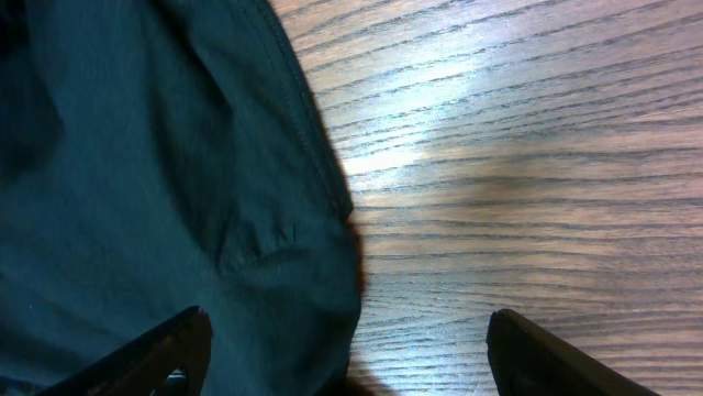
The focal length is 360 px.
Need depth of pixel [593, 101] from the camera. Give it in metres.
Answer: 0.128 metres
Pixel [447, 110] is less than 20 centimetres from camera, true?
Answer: yes
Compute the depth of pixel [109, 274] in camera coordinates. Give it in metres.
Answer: 0.200 metres
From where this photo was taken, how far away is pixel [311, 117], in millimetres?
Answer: 156 millimetres
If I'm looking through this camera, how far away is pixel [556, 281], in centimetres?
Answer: 14.0 centimetres
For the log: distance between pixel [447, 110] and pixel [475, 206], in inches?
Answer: 1.6 inches
